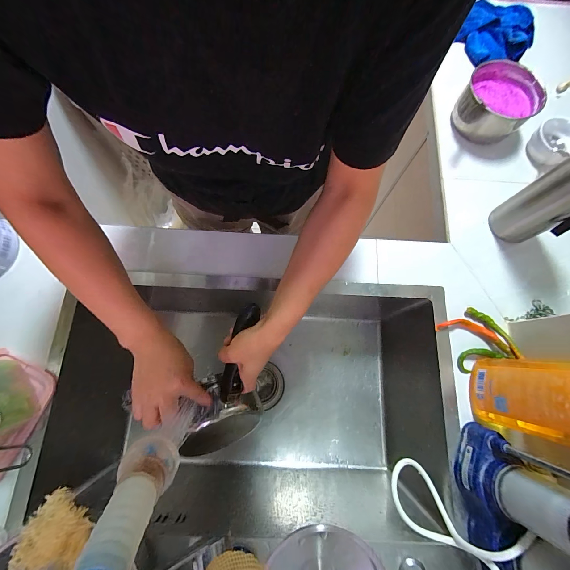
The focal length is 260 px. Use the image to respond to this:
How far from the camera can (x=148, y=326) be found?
1.124ft

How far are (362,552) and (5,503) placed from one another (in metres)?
0.50

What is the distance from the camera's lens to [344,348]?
2.081 feet

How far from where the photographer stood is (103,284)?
0.32 m

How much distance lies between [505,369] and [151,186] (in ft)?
3.92

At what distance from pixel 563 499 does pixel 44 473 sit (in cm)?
65.9

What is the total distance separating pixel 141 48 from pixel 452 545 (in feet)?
2.36

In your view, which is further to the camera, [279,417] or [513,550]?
[279,417]

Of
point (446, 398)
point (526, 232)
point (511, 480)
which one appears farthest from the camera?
point (526, 232)

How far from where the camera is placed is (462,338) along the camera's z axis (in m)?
0.44

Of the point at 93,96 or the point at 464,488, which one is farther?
the point at 464,488

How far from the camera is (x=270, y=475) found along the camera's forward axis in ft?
1.77

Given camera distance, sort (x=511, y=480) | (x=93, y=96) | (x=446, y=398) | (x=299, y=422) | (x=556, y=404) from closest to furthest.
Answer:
(x=93, y=96)
(x=556, y=404)
(x=511, y=480)
(x=446, y=398)
(x=299, y=422)

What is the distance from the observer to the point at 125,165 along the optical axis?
92.0cm

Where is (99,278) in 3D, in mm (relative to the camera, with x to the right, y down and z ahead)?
(-224, -8, 320)

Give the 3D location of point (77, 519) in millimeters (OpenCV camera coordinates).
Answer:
(-216, 243, 275)

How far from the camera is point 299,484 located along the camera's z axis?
1.677ft

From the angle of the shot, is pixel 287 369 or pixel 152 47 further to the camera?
pixel 287 369

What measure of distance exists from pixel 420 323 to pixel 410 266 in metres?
0.11

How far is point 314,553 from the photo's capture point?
0.36 m

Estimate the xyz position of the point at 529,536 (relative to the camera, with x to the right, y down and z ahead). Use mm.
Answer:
(281, 289, 304)

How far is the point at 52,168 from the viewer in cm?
26.9

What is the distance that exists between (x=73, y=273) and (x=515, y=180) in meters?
0.79
